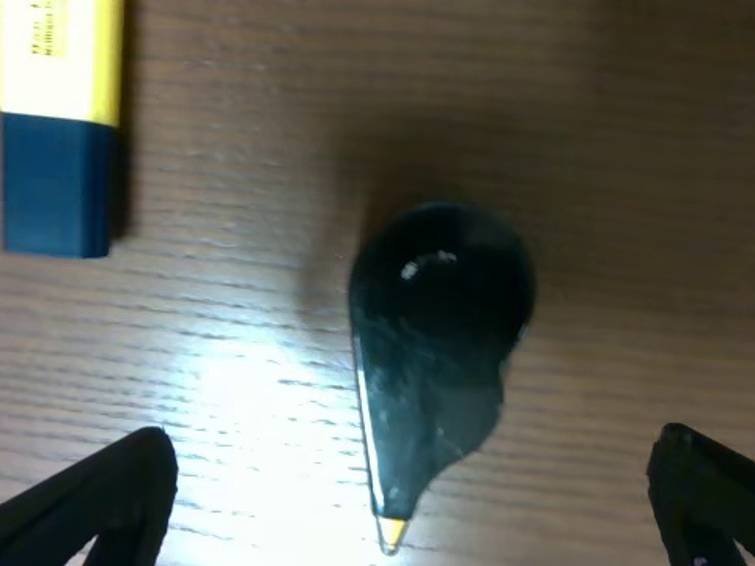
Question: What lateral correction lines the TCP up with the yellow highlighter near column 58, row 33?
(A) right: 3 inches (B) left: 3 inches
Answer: (B) left: 3 inches

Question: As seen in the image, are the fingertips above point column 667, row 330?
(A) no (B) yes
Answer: (A) no

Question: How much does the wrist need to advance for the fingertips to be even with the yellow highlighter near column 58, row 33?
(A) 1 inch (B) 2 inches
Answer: (B) 2 inches

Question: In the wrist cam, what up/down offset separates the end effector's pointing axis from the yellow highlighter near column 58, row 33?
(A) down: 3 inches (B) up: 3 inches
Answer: (B) up: 3 inches

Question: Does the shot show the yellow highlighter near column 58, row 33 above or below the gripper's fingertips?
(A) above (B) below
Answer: (A) above

